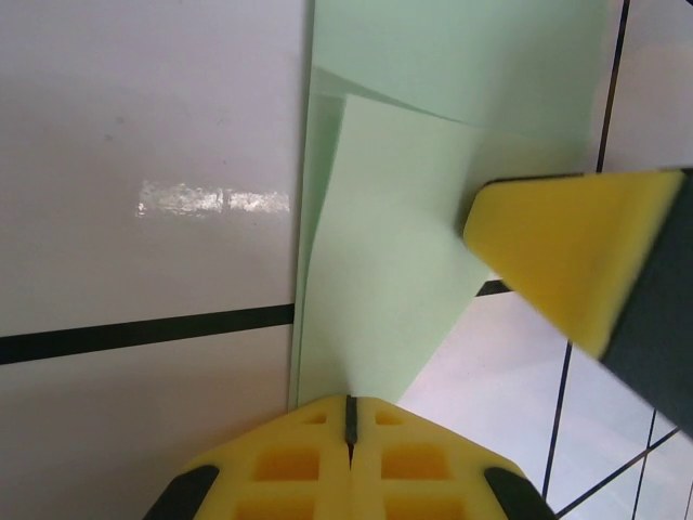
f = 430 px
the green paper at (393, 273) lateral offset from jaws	right: 0.4 in
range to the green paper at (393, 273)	3.8 in
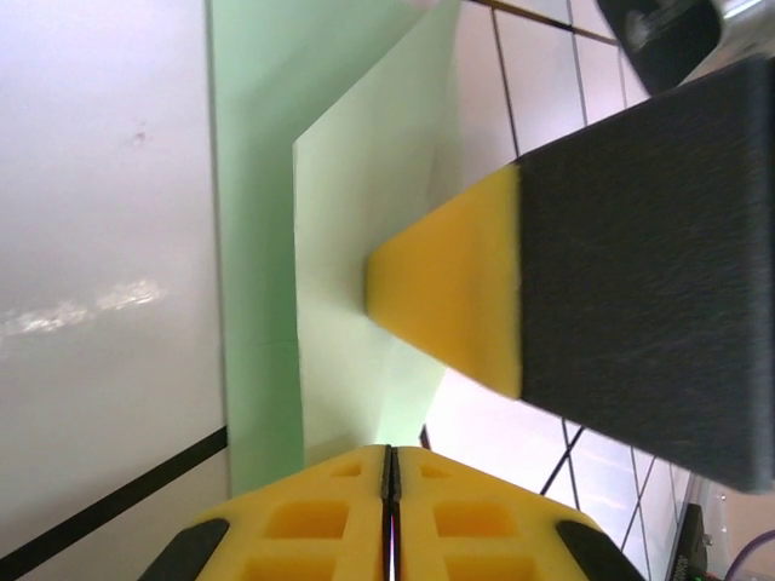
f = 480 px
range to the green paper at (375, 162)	5.0 in
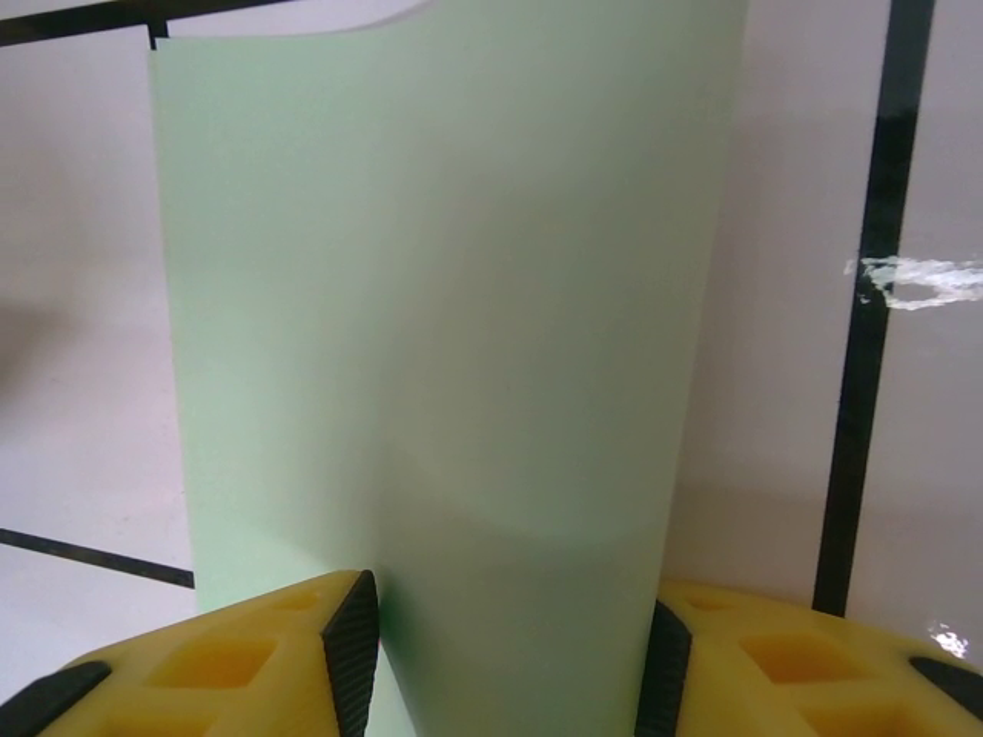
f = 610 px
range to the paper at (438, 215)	2.9 in
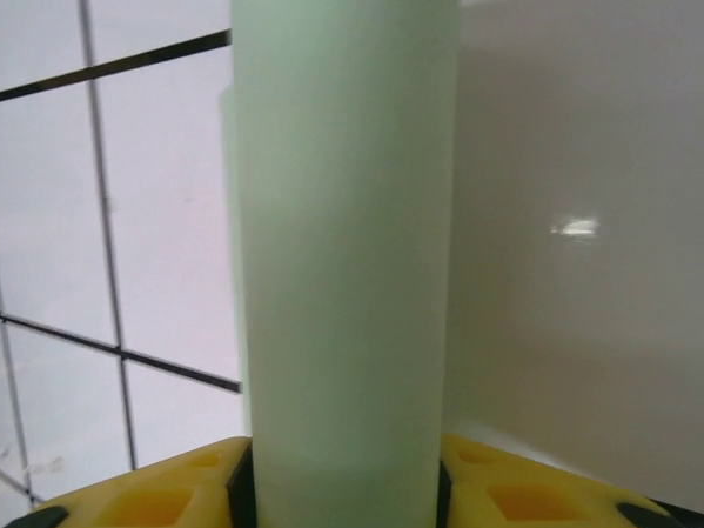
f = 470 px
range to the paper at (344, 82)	2.2 in
